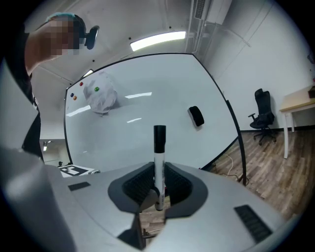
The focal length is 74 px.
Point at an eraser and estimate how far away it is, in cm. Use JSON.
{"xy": [197, 116], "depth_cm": 37.7}
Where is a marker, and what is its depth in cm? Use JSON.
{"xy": [159, 158], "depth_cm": 10.6}
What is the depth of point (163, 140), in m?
0.107
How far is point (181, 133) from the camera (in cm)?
38.4
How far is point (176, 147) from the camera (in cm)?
36.7
